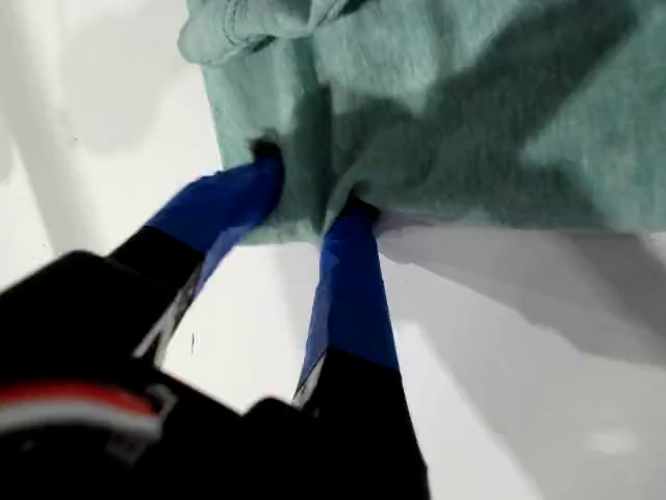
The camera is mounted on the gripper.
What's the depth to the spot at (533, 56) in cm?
11.3 cm
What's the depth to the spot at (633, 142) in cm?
10.6 cm
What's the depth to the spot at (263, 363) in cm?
23.4 cm
